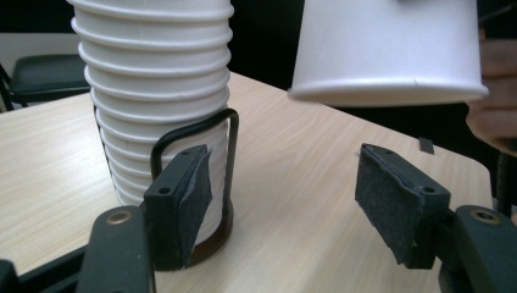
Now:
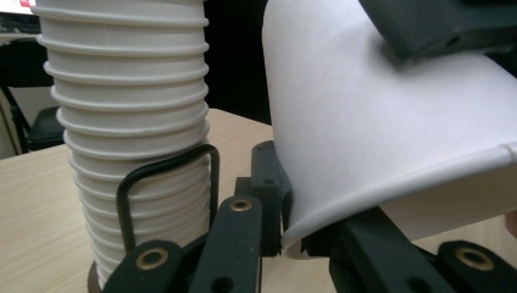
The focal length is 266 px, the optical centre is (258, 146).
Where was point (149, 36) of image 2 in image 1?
[184, 0]
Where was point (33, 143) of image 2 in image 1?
[15, 95]
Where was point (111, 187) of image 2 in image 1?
[144, 148]
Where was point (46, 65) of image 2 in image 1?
[74, 24]
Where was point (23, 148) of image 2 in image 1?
[6, 101]
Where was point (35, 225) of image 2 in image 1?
[49, 180]
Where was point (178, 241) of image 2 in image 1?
hidden
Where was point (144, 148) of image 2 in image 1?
[175, 112]
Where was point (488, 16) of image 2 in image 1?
out of view
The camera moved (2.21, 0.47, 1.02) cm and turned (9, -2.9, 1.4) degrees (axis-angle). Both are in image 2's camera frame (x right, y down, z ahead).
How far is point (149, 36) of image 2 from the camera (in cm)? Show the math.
In image 1: (184, 0)
Lens distortion: small
With the camera's turn undone = (184, 0) rotated by (-9, 2.9, -1.4) degrees = (200, 53)
Shift in x = 200 - 149 = 51 px
Pixels from centre = 200 - 258 = -58 px
Depth = (focal length * move right - pixels from centre * move ahead) / shift = (266 * 2.21 - (-58) * 1.02) / 51 = (587.86 - (-59.16)) / 51 = 647.02 / 51 = 12.7 cm
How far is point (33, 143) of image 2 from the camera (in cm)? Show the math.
In image 1: (15, 95)
Lens distortion: small
With the camera's turn undone = (15, 95) rotated by (-9, 2.9, -1.4) degrees = (41, 144)
Shift in x = 41 - 33 = 8 px, too small to triangulate
Depth ~ 98.6 cm
